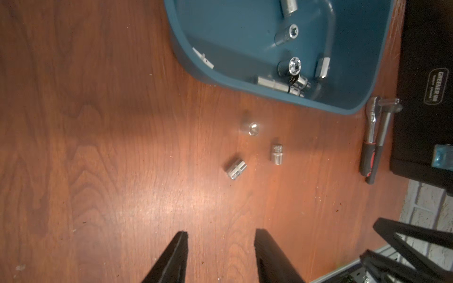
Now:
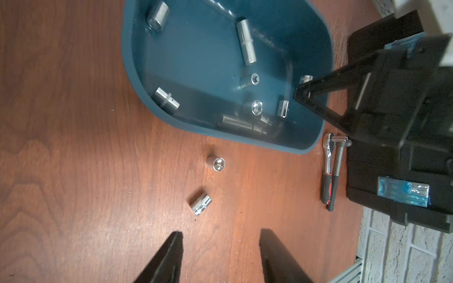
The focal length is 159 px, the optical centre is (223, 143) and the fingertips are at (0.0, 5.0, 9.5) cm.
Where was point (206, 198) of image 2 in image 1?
[242, 164]
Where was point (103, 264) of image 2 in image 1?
[152, 220]
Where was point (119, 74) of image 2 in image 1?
[154, 37]
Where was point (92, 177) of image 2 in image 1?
[137, 141]
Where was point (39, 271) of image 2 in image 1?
[104, 221]
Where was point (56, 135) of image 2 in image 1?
[105, 100]
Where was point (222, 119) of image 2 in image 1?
[257, 80]
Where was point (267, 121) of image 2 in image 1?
[305, 82]
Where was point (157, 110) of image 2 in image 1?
[199, 64]
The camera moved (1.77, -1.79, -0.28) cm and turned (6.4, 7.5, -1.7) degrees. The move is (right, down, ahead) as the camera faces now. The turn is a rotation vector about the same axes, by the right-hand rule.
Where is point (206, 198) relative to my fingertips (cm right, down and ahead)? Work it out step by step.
Same point in image 1: (242, 164)
Lens distortion: small, but non-square pixels can throw off triangulation
Depth by eye ~ 19.9 cm
Right of the camera ~ -2.1 cm
Down from the camera ~ 6.4 cm
From the fingertips = (right, down, depth) - fingertips = (-2.1, 6.4, 19.9) - (0.0, 5.0, 9.5) = (-2.1, 1.4, 10.4) cm
Would the fingertips close on that exact spot? no
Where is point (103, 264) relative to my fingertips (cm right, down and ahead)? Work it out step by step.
Same point in image 1: (152, 220)
Lens distortion: small
With the camera's turn undone = (152, 220) rotated by (-6.4, -7.5, 1.7) degrees = (116, 248)
Shift in y = 248 - 264 = -16 px
Pixels from centre = 248 - 143 = 105 px
Depth = (focal length * move down - pixels from centre * move ahead) / shift = (159 * (-1.79) - 105 * (-0.28)) / (-16) = (-284.61 - (-29.4)) / (-16) = -255.21 / (-16) = 16.0 cm
Right of the camera ~ -12.2 cm
Down from the camera ~ 11.5 cm
From the fingertips = (right, down, depth) - fingertips = (-12.2, 11.5, 16.0) - (0.0, 5.0, 9.5) = (-12.2, 6.5, 6.5) cm
Would the fingertips close on that exact spot? no
